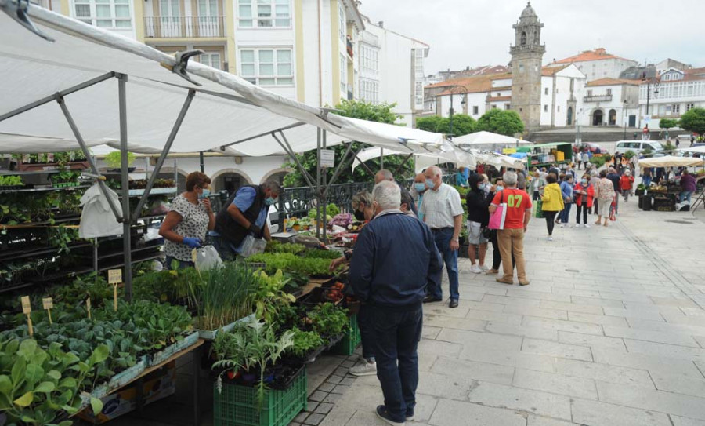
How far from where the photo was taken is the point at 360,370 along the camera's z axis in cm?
471

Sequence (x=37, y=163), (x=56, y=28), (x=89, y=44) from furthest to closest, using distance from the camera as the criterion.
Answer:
(x=37, y=163), (x=89, y=44), (x=56, y=28)

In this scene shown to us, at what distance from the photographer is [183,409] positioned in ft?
13.3

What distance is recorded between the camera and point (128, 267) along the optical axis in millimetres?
3650

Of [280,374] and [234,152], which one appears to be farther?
[234,152]

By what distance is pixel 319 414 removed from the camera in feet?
13.0

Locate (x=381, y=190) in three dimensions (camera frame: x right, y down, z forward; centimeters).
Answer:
(22, -17, 381)

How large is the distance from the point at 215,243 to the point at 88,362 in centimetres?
386

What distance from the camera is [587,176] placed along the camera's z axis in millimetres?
16781

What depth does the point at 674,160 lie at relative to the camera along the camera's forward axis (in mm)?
20734

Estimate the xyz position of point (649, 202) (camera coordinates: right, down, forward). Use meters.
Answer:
(12.47, -0.46, 20.86)

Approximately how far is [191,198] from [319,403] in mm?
2574

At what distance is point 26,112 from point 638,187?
2343cm

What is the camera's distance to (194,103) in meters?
4.71

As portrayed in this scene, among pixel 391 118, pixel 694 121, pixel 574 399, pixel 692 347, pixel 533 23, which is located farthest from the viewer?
pixel 533 23

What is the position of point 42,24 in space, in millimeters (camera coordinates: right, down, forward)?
(-1356, -823, 2176)

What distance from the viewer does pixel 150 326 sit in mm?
3041

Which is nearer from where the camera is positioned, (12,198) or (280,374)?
(280,374)

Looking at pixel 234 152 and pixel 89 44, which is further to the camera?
pixel 234 152

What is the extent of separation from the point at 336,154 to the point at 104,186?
10.1 metres

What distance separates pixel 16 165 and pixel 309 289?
4831 mm

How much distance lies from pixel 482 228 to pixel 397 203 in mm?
5555

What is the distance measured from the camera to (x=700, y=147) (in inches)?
960
